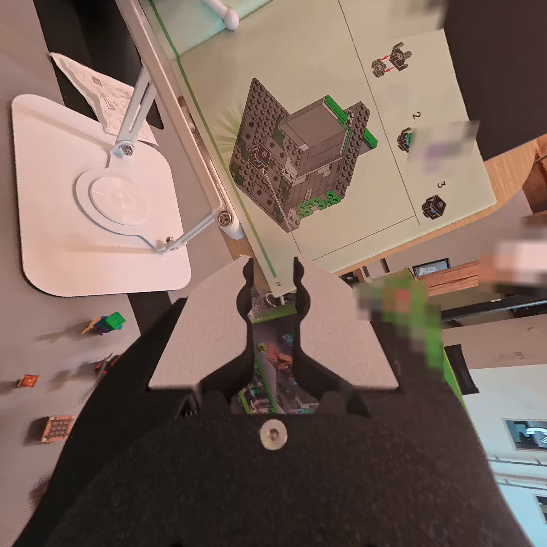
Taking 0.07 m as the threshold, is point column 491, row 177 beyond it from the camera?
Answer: yes
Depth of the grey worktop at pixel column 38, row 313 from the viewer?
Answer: The camera is 0.200 m from the grey worktop at pixel column 38, row 313.
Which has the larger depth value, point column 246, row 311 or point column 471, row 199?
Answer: Point column 471, row 199, it's more distant.
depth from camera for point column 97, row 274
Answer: 0.241 m from the camera.
